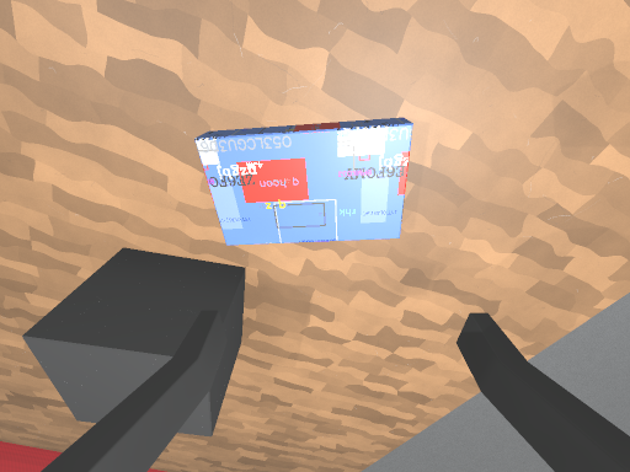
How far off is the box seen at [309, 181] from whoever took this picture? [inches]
The depth is 5.9 in.
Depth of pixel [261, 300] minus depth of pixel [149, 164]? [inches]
2.5 in farther.
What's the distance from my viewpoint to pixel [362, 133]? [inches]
Estimated at 5.3 in.
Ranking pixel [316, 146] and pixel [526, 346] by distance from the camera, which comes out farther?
Pixel [526, 346] is more distant.
